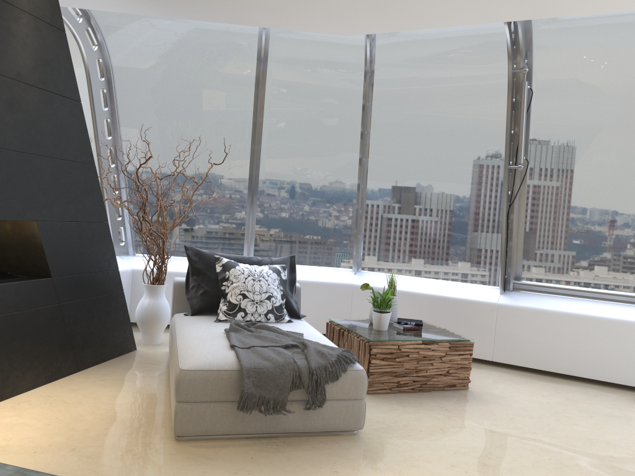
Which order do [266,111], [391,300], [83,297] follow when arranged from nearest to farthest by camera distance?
[83,297], [391,300], [266,111]

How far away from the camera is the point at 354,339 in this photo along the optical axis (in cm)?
448

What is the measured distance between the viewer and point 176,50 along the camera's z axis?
5615 mm

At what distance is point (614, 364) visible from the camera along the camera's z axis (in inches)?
194

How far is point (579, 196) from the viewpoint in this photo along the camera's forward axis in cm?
527

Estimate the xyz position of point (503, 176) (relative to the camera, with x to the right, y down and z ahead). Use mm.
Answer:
(1872, -616, 5543)

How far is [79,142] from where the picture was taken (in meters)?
4.02

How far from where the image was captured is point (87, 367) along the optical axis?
4.33m

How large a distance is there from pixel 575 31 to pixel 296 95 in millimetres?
2729

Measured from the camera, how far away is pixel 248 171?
6.14 metres

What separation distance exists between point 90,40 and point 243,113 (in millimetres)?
1644

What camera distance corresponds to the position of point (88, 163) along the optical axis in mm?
4142

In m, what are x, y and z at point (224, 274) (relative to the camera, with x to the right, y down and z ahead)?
(-0.76, 0.30, 4.48)

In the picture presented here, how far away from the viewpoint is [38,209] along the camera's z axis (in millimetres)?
3683

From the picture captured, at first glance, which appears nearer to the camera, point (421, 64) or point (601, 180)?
point (601, 180)

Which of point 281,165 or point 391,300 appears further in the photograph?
point 281,165

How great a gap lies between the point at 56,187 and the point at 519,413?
3.70 meters

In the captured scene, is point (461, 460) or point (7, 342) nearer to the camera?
point (461, 460)

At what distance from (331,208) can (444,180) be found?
1326mm

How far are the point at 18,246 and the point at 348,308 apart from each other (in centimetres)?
340

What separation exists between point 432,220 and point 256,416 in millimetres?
3468

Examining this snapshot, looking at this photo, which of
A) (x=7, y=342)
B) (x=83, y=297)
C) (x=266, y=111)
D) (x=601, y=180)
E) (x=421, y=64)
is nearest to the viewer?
(x=7, y=342)

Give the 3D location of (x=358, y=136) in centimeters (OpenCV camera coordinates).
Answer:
(46, -113, 609)
